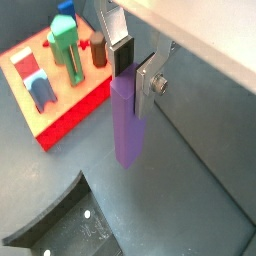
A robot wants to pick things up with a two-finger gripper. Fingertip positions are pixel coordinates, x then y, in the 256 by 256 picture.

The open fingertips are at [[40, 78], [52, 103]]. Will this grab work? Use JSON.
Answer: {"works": true}

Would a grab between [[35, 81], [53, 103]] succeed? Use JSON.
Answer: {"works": true}

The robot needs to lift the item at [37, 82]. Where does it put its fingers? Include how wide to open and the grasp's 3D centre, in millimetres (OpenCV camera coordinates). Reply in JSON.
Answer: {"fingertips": [[29, 108], [56, 83]], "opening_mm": 63, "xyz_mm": [-162, -48, 308]}

